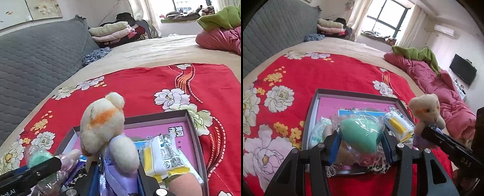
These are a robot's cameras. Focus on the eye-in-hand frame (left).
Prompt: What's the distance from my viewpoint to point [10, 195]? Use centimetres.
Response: 7.1 cm.

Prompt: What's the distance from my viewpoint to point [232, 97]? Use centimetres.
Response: 29.9 cm.

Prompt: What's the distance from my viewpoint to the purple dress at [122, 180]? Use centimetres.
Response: 8.2 cm.

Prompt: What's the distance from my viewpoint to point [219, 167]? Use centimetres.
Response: 16.9 cm.

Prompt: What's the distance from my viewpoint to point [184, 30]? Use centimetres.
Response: 227.4 cm.

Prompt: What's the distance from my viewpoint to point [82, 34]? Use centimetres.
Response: 151.4 cm.

